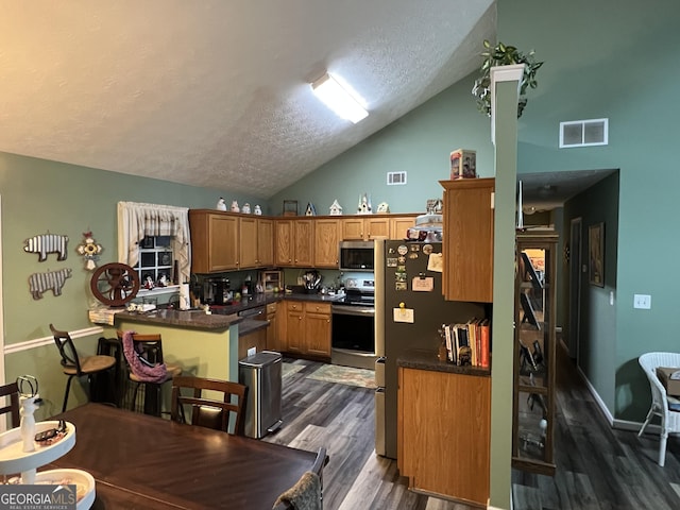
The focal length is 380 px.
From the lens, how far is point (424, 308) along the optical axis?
290 cm

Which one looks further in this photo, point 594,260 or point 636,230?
point 594,260

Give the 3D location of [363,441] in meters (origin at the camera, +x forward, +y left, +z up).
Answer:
(3.30, -0.21, -1.62)

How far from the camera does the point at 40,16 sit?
210 cm

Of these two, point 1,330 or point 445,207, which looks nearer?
point 445,207

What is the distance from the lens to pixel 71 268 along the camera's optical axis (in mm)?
3445

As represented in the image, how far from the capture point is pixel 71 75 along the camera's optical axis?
2584mm

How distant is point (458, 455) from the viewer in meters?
2.48

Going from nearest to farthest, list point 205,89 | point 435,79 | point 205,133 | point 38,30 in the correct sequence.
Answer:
point 38,30 < point 205,89 < point 205,133 < point 435,79

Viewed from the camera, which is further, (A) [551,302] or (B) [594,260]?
(B) [594,260]

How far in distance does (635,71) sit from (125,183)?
16.5 ft

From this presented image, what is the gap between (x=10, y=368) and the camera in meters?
3.04

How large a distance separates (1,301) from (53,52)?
192 cm

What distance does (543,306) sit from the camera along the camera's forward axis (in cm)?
276

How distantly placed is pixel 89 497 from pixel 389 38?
3917 millimetres

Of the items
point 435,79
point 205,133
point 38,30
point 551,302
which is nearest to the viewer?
point 38,30

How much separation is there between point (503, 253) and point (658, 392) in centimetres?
200

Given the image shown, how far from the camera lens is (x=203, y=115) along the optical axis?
3600 mm

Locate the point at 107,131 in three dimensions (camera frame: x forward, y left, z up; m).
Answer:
(3.27, 1.99, 1.06)

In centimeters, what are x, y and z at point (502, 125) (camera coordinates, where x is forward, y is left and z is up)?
(222, -95, 76)

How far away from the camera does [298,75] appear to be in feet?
11.8

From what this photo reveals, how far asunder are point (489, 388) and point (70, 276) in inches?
141

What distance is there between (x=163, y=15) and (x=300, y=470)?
2678 millimetres
